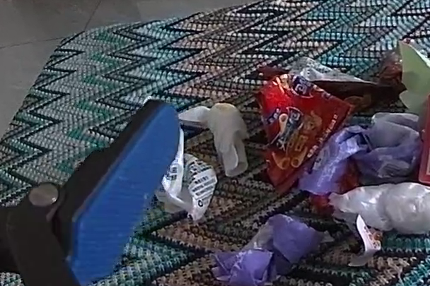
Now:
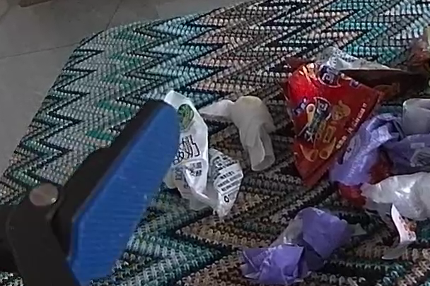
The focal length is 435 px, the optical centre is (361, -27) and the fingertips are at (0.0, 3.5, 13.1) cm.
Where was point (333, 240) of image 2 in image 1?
[302, 246]
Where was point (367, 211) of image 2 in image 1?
[335, 219]
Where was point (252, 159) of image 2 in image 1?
[226, 164]
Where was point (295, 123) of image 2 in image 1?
[268, 132]
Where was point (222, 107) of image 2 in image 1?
[198, 113]
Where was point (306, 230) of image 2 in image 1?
[276, 236]
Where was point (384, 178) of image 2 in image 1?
[352, 188]
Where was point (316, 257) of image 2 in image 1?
[285, 262]
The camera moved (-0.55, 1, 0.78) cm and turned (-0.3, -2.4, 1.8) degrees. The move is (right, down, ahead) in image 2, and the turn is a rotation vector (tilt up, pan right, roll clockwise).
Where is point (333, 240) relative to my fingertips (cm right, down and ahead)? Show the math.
Match in image 1: (302, 246)
Lens distortion: too large to triangulate
Depth ≈ 21.6 cm
Right of the camera ≈ -1.6 cm
Down from the camera ≈ 15.4 cm
From the fingertips = (right, down, depth) − fingertips = (-1.6, 15.4, 21.6) − (0.0, 3.5, 13.1) = (-1.6, 11.9, 8.5) cm
Between the fingers? no
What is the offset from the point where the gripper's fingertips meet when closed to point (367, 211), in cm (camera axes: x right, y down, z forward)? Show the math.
Match in image 1: (335, 219)
Lens distortion: too large to triangulate
Depth ≈ 24.3 cm
Right of the camera ≈ 0.3 cm
Down from the camera ≈ 14.9 cm
From the fingertips = (right, down, depth) − fingertips = (0.3, 14.9, 24.3) − (0.0, 3.5, 13.1) = (0.3, 11.4, 11.2) cm
Between the fingers? no
